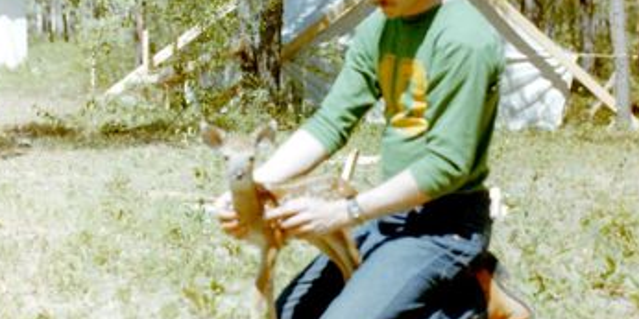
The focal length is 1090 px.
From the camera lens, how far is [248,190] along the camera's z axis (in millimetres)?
4295

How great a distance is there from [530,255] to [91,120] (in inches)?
452

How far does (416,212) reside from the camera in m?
4.68

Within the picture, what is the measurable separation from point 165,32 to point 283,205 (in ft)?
48.8

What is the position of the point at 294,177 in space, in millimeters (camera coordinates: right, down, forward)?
(-109, 80, 4719)

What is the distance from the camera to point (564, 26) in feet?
189

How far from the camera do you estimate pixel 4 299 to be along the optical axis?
594cm

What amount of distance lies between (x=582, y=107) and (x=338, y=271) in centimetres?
1888

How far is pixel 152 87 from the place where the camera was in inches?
716

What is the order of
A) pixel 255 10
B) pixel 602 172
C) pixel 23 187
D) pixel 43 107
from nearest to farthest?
pixel 23 187 → pixel 602 172 → pixel 255 10 → pixel 43 107

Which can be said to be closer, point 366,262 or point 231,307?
point 366,262

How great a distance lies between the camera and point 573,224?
28.2ft

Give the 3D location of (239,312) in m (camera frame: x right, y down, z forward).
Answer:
(-0.42, 0.80, 5.69)

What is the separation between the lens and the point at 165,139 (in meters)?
15.2

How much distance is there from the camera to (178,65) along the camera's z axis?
55.3 feet

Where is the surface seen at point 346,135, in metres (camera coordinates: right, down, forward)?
(0.12, -0.11, 4.81)

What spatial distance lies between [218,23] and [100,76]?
6.26 meters

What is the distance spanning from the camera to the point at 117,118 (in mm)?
17020

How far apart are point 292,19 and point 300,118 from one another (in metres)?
3.13

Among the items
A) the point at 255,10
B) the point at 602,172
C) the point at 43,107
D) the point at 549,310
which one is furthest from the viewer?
the point at 43,107

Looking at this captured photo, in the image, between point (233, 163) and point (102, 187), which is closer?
point (233, 163)

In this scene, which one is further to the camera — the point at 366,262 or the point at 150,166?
the point at 150,166

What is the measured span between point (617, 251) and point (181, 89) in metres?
11.1
